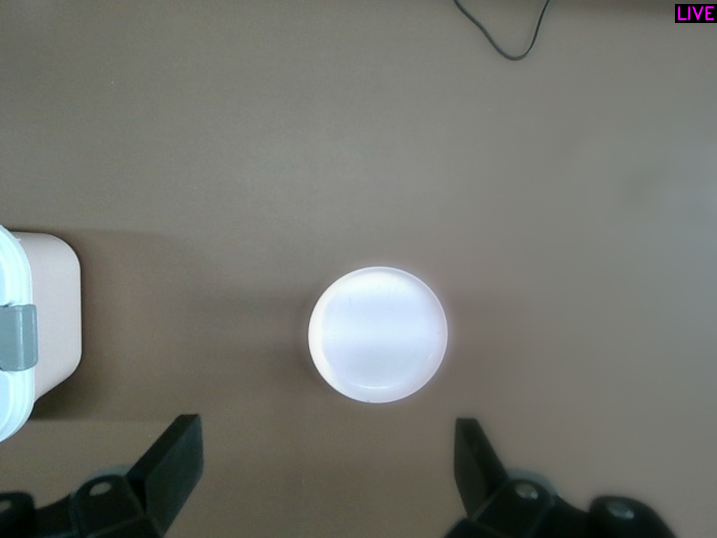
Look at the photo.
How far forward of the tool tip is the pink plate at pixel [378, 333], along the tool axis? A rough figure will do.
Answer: Approximately 42 centimetres.
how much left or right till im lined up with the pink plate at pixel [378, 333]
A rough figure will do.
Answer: Right: 4 centimetres.
